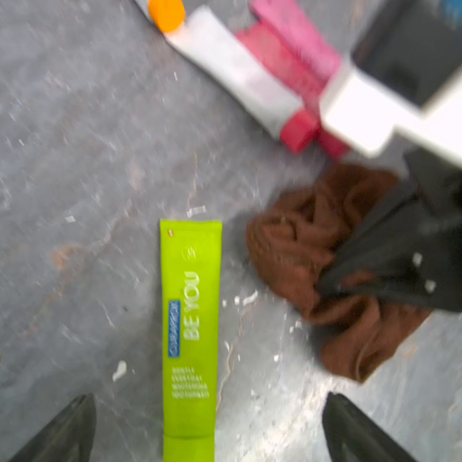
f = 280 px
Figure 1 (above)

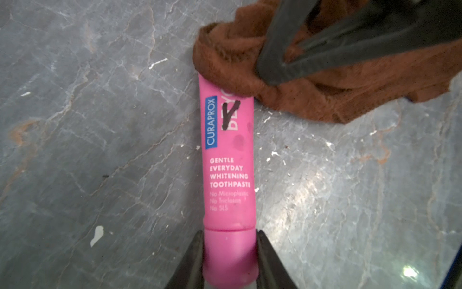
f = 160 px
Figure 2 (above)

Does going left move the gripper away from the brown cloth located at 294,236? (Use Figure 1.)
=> yep
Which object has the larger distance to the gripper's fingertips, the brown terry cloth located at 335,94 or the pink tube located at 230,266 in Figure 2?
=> the brown terry cloth
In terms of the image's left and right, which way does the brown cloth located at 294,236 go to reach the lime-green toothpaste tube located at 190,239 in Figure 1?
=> left
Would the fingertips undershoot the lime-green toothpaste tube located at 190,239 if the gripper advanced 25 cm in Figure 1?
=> nope
